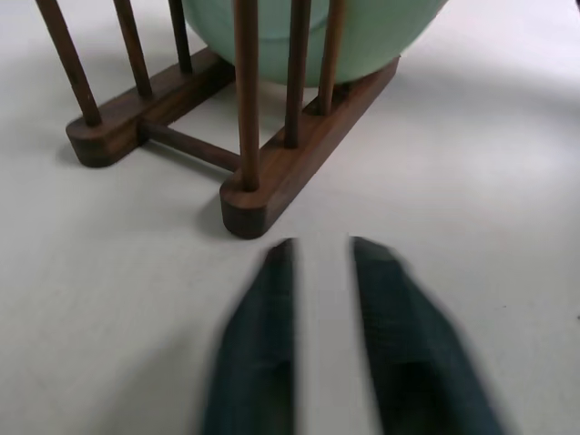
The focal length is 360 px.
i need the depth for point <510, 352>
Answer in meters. 0.14 meters.
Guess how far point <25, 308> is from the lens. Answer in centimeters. 14 centimeters.
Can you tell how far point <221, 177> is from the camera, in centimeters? 20 centimeters.
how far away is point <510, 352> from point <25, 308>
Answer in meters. 0.19 meters.
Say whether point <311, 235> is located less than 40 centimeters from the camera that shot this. Yes.
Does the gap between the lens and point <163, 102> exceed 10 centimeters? Yes.
